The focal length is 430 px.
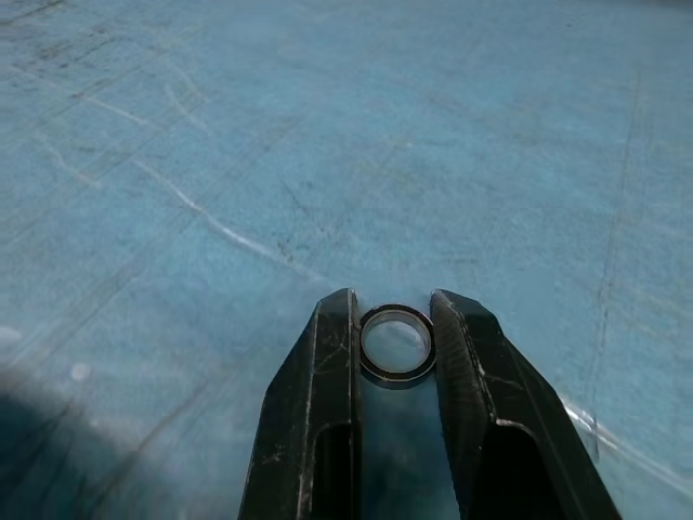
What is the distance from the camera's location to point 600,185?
0.141 m

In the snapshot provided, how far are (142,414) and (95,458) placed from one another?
1.1cm

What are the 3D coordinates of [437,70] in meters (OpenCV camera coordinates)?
(0.042, -0.084, 0.184)

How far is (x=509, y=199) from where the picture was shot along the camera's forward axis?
5.32 inches

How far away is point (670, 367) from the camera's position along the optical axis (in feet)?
0.331

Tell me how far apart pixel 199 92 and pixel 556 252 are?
0.141 m

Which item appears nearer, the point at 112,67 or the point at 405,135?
the point at 405,135

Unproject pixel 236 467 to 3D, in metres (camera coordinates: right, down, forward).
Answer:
(-0.021, 0.040, 0.084)

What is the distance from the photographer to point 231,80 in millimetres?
173

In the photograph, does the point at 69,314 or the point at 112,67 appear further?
the point at 112,67

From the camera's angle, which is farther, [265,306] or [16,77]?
[16,77]

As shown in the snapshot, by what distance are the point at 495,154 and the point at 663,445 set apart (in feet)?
0.322

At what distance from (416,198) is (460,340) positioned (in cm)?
6.6

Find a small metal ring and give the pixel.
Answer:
(395, 345)

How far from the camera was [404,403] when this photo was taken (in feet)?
0.302

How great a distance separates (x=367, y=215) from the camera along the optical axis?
0.421 feet

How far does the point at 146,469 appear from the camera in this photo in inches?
3.26

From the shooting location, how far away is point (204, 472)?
0.083m
